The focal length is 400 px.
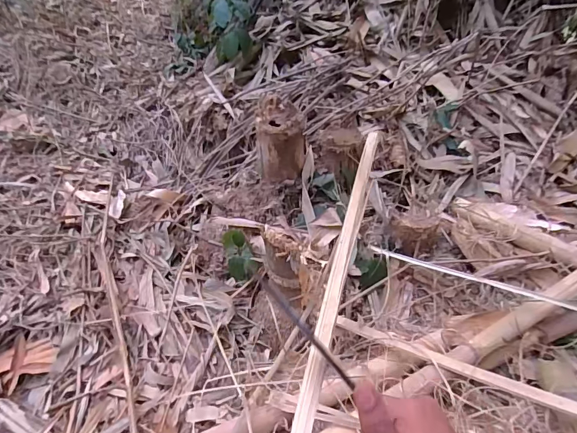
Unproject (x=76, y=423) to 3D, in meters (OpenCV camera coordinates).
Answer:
(-0.405, 0.397, 0.755)

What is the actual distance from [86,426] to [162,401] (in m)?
0.138

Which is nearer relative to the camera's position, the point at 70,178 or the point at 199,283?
the point at 199,283

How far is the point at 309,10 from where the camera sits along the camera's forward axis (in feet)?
5.362

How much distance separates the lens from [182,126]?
1496 millimetres

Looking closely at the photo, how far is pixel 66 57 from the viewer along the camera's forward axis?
2428 mm

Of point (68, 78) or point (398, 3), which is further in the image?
point (68, 78)

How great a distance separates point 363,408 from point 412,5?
147.4cm

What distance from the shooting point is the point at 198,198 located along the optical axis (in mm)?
1263

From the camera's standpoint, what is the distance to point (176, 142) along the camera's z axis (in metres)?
1.455

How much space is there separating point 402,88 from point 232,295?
845mm

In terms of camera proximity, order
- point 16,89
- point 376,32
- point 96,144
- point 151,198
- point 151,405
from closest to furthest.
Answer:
point 151,405 → point 151,198 → point 376,32 → point 96,144 → point 16,89

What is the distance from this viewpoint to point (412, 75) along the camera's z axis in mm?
1302

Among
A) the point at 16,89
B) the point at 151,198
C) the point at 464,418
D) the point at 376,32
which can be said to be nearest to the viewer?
the point at 464,418

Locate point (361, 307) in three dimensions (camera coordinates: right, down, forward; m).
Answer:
(0.164, 0.204, 0.887)

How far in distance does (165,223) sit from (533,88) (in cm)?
121.2

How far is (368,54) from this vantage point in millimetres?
1423

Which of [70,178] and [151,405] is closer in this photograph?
[151,405]

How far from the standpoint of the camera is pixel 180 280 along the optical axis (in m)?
1.016

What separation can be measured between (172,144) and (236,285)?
69.6cm

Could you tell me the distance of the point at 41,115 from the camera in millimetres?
1908

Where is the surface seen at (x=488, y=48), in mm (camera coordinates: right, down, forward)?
(728, -611, 1438)

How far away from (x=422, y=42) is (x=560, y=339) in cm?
106.0
